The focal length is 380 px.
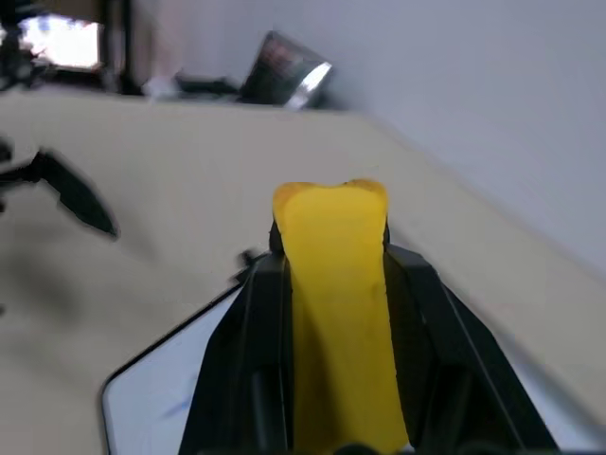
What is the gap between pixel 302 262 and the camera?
0.088m

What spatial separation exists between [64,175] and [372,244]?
8.53 inches

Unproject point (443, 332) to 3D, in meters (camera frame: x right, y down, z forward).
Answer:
(0.025, 0.018, 0.065)

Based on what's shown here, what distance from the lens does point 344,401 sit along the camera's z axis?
0.078 meters

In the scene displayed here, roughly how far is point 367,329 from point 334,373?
0.039 feet

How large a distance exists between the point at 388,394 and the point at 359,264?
0.029 m

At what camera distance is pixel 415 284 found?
0.073 m

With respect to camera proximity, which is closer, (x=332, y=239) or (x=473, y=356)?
(x=473, y=356)

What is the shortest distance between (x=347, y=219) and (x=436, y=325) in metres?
0.036

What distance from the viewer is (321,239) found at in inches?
3.55

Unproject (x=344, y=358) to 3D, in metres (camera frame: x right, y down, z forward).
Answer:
(0.010, 0.028, 0.081)

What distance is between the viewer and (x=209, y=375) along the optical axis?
2.43 inches

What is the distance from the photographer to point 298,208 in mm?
93

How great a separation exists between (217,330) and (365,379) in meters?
0.034

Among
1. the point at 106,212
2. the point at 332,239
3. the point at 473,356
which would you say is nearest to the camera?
the point at 473,356

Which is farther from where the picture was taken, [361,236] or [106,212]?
[106,212]

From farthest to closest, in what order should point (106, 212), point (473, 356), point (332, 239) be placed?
point (106, 212), point (332, 239), point (473, 356)

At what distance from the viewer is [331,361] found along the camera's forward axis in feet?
0.264

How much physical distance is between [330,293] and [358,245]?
14mm

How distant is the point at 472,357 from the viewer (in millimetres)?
62

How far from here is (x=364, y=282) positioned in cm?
8.7

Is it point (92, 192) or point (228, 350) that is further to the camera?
point (92, 192)

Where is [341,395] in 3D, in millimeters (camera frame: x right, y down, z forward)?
(9, 35, 78)
